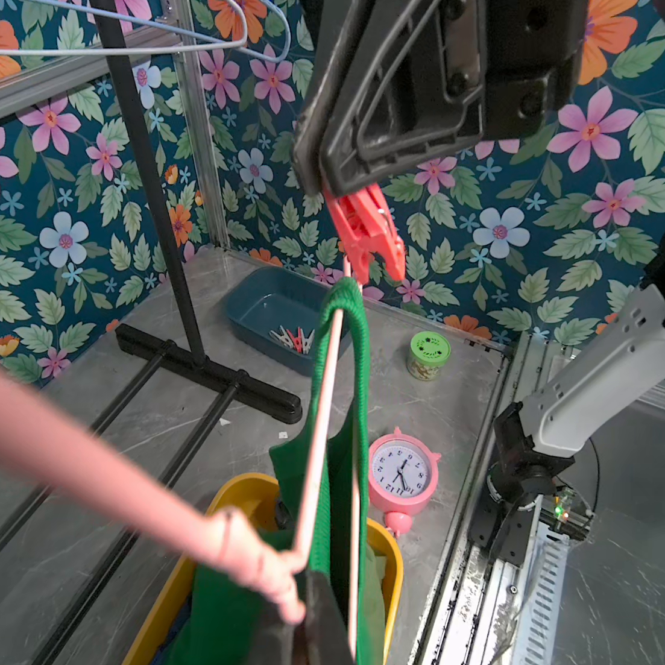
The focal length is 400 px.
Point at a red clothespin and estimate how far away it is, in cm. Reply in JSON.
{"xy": [362, 217], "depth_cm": 14.0}
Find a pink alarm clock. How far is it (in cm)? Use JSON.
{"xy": [403, 463], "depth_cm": 60.7}
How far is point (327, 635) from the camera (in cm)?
7.2
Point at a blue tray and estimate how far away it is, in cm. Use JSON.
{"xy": [274, 299], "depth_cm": 86.5}
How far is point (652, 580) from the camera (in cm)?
51.7
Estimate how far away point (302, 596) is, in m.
0.084
